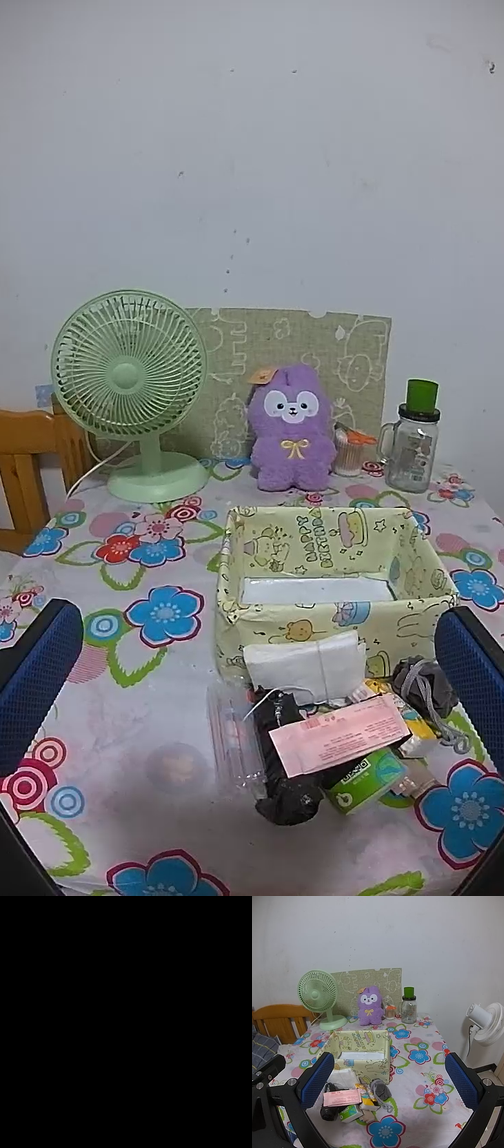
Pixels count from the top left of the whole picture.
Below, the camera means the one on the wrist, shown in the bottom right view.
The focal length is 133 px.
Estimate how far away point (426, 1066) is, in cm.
40.5
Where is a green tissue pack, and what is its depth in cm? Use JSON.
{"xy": [349, 1113], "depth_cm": 22.6}
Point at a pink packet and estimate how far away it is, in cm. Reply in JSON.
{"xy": [342, 1098], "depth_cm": 24.9}
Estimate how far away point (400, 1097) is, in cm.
30.1
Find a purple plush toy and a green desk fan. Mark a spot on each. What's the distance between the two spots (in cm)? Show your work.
Purple plush toy: at (369, 1005), depth ≈ 69.6 cm
Green desk fan: at (318, 997), depth ≈ 55.9 cm
Difference across the image ≈ 23.0 cm
Depth difference = 69.6 - 55.9 = 13.7 cm
Straight-line distance = sqrt(difference across the image^2 + depth difference^2) = sqrt(23.0^2 + 13.7^2) = 26.8 cm
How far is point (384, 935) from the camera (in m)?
0.66
